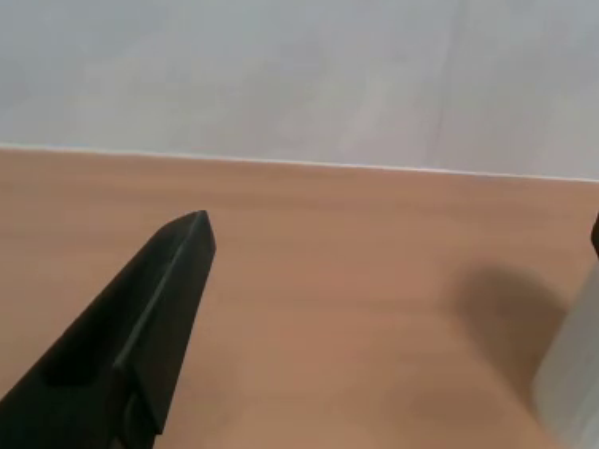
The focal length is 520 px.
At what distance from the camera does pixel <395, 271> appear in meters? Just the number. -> 0.689
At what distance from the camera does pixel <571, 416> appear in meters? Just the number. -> 0.469
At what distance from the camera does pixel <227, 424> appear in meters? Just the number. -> 0.500
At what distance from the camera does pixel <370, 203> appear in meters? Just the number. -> 0.822
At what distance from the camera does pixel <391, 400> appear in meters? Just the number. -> 0.526
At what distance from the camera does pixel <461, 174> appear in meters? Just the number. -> 0.917
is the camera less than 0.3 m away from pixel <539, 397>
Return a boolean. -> false
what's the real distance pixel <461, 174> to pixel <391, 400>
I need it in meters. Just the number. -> 0.517
